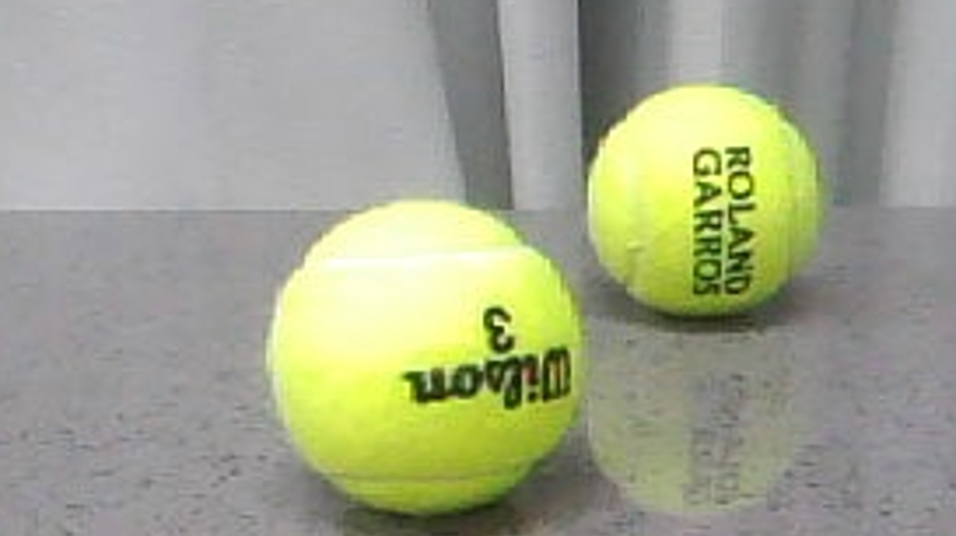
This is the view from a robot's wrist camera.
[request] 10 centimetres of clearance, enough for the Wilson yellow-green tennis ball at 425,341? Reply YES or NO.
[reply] YES
